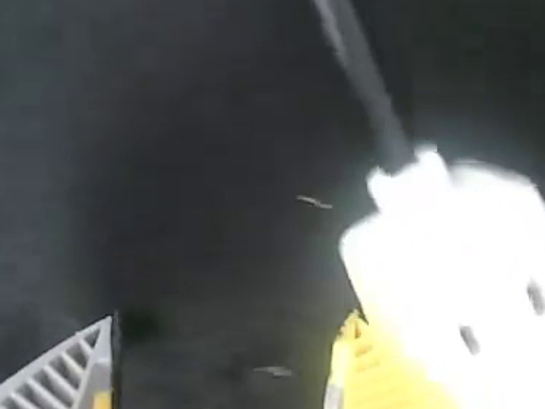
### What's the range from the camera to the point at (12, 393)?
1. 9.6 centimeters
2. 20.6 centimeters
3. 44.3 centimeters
1. 9.6 centimeters

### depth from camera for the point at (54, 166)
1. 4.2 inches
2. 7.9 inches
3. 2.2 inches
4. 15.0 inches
1. 4.2 inches

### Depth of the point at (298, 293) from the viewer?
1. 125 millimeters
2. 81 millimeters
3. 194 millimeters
1. 125 millimeters

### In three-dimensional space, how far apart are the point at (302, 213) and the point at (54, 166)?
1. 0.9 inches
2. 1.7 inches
2. 1.7 inches

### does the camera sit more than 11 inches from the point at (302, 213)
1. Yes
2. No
2. No

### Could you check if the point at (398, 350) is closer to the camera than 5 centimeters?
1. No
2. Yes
1. No

